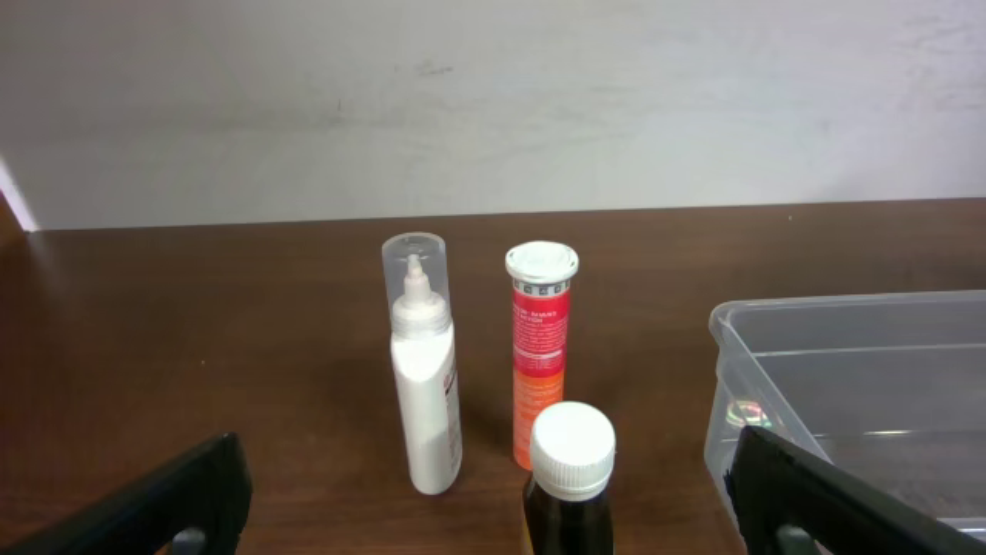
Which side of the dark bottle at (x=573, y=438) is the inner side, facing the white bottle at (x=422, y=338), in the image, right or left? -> left
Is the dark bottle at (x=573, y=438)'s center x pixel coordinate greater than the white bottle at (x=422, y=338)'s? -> yes
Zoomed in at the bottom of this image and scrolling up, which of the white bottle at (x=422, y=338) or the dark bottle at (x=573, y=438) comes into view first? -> the dark bottle
